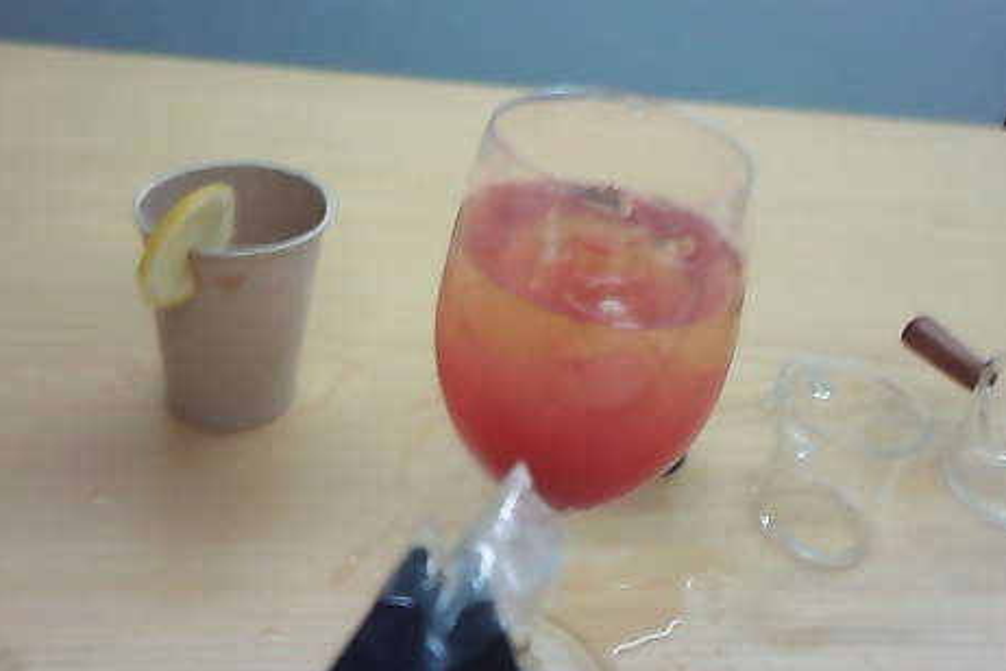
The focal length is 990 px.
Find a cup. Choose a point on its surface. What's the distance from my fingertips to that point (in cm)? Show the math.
Where the fingertips would meet: at (438, 588), depth ≈ 9.5 cm
Cup: at (227, 343), depth ≈ 38.8 cm
Ahead = object depth − fingertip depth = 38.8 − 9.5 = 29.3 cm
Right of the fingertips ≈ -11.1 cm
Down from the fingertips ≈ 2.1 cm
Distance = √(ahead² + right² + down²) = √(29.3² + (-11.1)² + 2.1²) = 31.4 cm
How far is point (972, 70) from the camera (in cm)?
220.6
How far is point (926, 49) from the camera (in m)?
2.153
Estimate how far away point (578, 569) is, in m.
0.378
